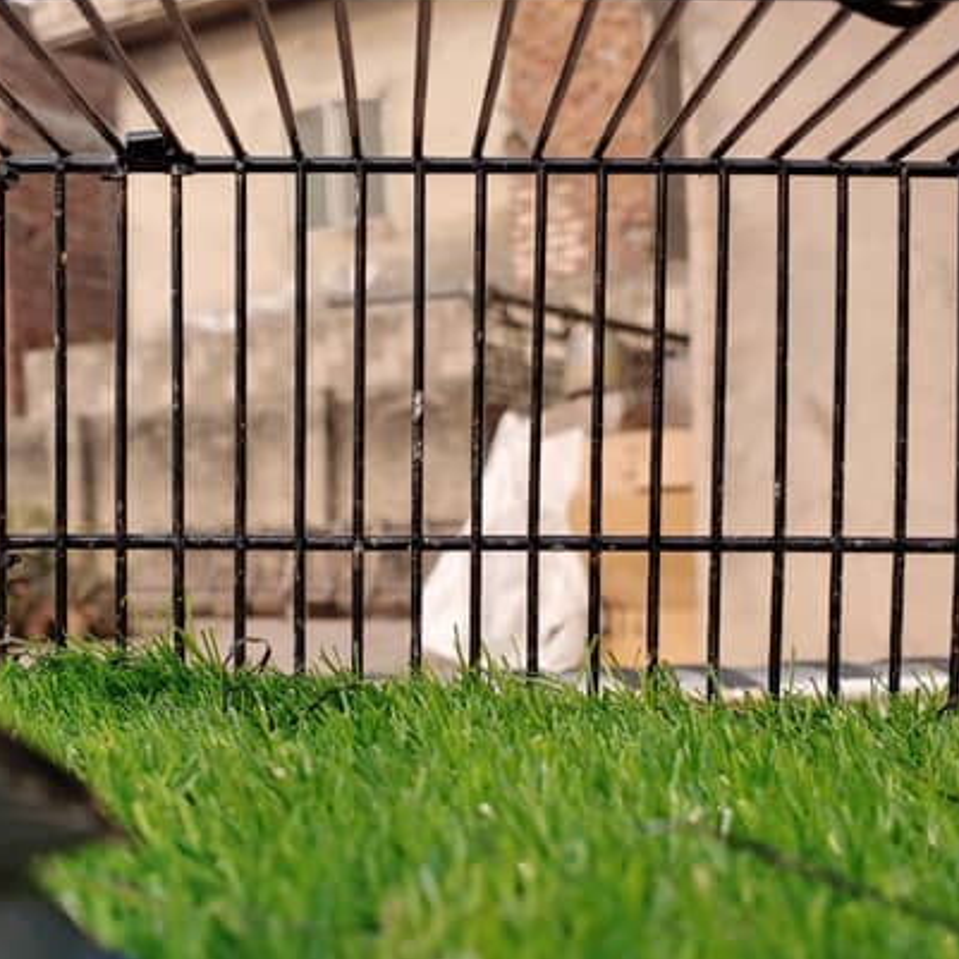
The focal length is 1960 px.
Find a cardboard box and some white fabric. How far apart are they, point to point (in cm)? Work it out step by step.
Cardboard box: at (637, 563), depth ≈ 312.1 cm
White fabric: at (512, 563), depth ≈ 352.5 cm
Difference across the image ≈ 17.3 cm
Depth difference = 352.5 - 312.1 = 40.4 cm
Total distance = sqrt(difference across the image^2 + depth difference^2) = sqrt(17.3^2 + 40.4^2) = 43.9 cm
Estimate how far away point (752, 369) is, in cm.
280.4
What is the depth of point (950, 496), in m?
2.721
